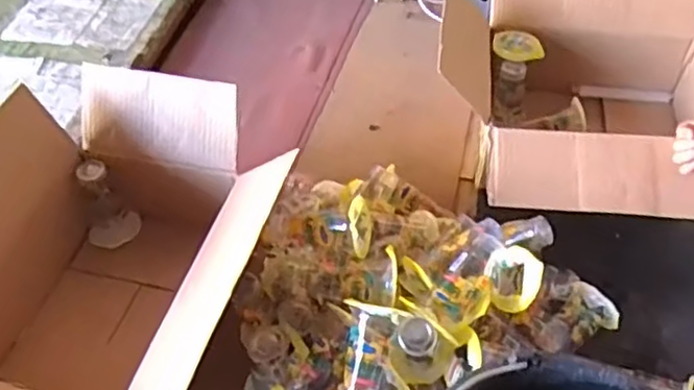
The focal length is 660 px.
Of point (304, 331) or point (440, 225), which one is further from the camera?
point (440, 225)

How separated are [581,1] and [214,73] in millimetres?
627

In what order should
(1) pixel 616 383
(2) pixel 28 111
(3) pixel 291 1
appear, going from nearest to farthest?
1. (1) pixel 616 383
2. (2) pixel 28 111
3. (3) pixel 291 1

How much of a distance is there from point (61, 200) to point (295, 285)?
1.120 feet

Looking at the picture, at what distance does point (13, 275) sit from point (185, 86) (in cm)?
31.6

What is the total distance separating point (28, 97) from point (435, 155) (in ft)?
1.943

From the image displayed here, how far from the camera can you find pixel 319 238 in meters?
0.787

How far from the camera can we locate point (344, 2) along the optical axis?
134.2cm

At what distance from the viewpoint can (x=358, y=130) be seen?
1.104m

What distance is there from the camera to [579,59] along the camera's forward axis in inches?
41.42

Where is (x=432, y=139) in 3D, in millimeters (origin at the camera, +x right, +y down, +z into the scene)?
(141, -92, 1087)

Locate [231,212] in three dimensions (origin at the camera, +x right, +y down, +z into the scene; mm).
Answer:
(-144, 22, 826)

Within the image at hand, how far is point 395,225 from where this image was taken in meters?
0.882

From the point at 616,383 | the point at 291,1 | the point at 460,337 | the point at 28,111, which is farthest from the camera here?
the point at 291,1

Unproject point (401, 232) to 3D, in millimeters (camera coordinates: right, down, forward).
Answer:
(73, 50, 888)

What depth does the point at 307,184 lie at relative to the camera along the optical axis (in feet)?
3.277

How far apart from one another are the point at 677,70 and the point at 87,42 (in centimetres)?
102.7

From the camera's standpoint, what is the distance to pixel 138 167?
0.912 m

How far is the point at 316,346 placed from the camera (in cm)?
75.3

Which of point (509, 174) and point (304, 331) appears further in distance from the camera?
point (509, 174)

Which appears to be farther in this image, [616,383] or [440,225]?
[440,225]

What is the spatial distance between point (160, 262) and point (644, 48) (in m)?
0.800

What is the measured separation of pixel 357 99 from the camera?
115.5 cm
